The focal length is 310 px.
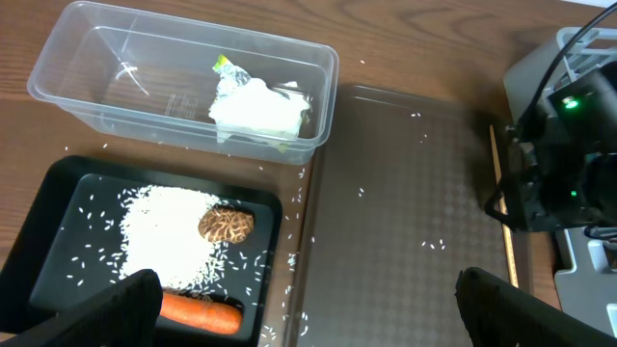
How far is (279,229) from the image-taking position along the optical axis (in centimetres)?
38.9

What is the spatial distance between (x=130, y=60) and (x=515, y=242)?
0.583 metres

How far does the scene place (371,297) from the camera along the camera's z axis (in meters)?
0.378

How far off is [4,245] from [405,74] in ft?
1.871

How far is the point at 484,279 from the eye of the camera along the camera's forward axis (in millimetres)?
84

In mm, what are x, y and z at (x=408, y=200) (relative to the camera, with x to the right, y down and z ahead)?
(131, 36, 421)

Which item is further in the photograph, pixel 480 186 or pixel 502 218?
pixel 480 186

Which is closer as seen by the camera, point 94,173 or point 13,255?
point 13,255

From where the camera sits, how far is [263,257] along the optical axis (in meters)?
0.378

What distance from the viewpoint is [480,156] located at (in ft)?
1.486

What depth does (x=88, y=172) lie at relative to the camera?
1.258 ft

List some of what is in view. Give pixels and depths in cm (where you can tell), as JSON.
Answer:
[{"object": "black tray", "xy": [42, 240], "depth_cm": 35.0}, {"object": "carrot", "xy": [198, 310], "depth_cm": 33.2}, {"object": "clear tub", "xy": [59, 71]}]

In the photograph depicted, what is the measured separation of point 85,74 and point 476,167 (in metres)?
0.540

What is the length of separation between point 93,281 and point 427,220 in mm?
411

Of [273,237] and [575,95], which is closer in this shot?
[575,95]

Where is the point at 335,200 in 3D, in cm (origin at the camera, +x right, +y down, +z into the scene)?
(3.3, 3.4, 41.1)

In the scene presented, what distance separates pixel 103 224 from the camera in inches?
14.56

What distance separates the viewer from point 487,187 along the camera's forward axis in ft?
1.439
